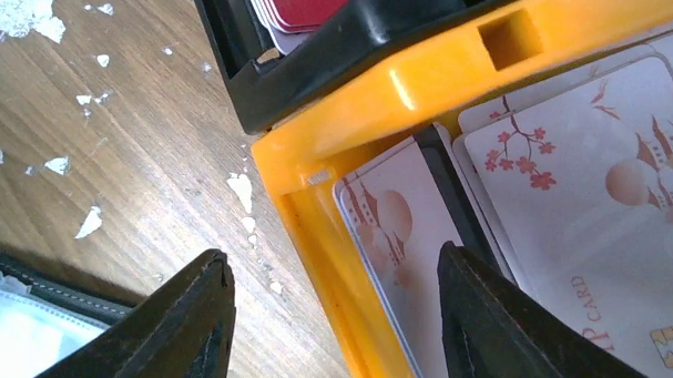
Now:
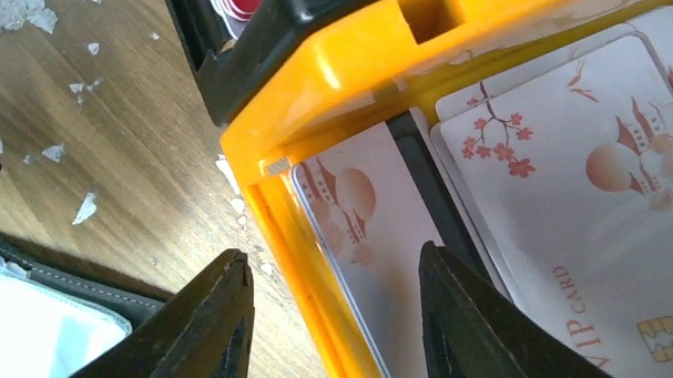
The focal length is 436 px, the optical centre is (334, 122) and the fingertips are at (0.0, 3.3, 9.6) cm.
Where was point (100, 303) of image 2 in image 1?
[102, 320]
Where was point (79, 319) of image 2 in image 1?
[79, 338]
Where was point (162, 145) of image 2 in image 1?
[172, 162]
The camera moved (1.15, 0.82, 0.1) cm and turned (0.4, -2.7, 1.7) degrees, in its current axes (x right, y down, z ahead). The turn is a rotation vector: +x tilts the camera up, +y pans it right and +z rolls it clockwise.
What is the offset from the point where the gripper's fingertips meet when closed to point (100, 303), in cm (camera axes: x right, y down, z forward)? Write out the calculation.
Match in image 1: (102, 320)
Lens distortion: small
With the camera's turn undone = (102, 320) rotated by (-0.4, 2.7, -1.7) degrees = (133, 325)
Parallax in x = 133 - 100 = 33 px
Pixels from centre = 133 - 334 = -201 px
Depth = (focal length * move right - pixels from centre * move ahead) / parallax = (436 * 1.15 - (-201) * 0.1) / 33 = (501.4 - (-20.1)) / 33 = 521.5 / 33 = 15.8 cm
Right of the camera = (x - centre x) * depth / focal length = (100 - 334) * 15.8 / 436 = -8.5 cm
Down from the camera = (y - centre y) * depth / focal length = (303 - 122) * 15.8 / 436 = 6.6 cm
From the fingertips = (right, down, depth) - fingertips = (-8.5, 6.6, 15.8) - (0.0, 3.3, 9.6) = (-8.5, 3.3, 6.2) cm
Between the fingers? no
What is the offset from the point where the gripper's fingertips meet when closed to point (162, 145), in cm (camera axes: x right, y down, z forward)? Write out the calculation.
Match in image 1: (172, 162)
Lens distortion: small
With the camera's turn undone = (172, 162) rotated by (-0.4, 2.7, -1.7) degrees = (196, 169)
Parallax in x = 196 - 162 = 34 px
Pixels from centre = 196 - 334 = -138 px
Depth = (focal length * move right - pixels from centre * move ahead) / parallax = (436 * 1.15 - (-138) * 0.1) / 34 = (501.4 - (-13.8)) / 34 = 515.2 / 34 = 15.2 cm
Right of the camera = (x - centre x) * depth / focal length = (162 - 334) * 15.2 / 436 = -6.0 cm
Down from the camera = (y - centre y) * depth / focal length = (145 - 122) * 15.2 / 436 = 0.8 cm
From the fingertips = (right, down, depth) - fingertips = (-6.0, 0.8, 15.2) - (0.0, 3.3, 9.6) = (-6.0, -2.5, 5.6) cm
Between the fingers? no
